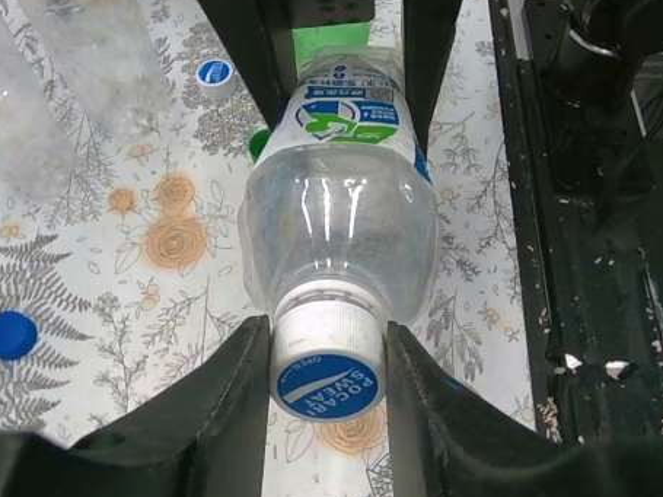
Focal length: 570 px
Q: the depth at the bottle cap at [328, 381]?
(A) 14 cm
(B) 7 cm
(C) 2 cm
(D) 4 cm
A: A
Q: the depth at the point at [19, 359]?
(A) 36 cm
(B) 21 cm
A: A
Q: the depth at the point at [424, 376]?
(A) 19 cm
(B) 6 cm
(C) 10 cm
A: C
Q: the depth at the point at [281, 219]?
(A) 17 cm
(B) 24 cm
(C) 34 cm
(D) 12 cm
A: A
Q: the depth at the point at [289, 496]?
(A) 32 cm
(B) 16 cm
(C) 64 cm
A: A
